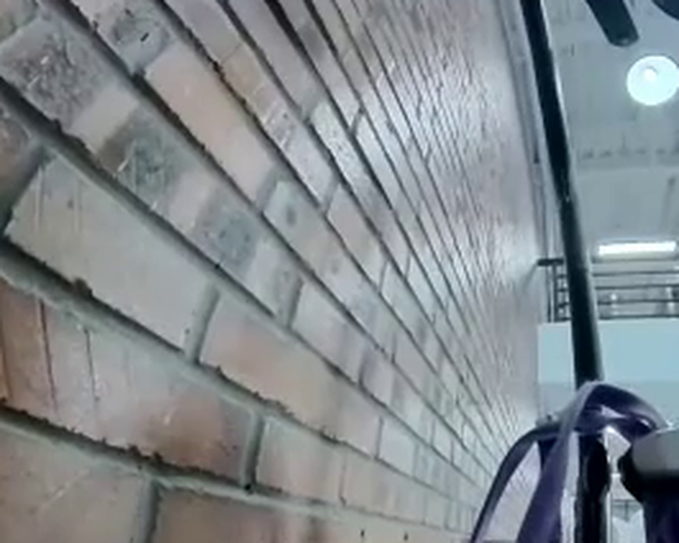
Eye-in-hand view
Query: camera to the point at (75, 500) longer than camera to the point at (247, 534)? True or false?
Result: false
Query: Determine whether the point at (183, 470) is positioned at a distance of less than 400 mm from the camera. True or false?
Result: true
Query: Please report the distance between the lens and the point at (570, 206). (in millimetres) Number only.
Result: 380
Query: Compared to the point at (554, 498), how much farther from the lens is the point at (662, 139)? (in millimetres) Number only.
Result: 4206
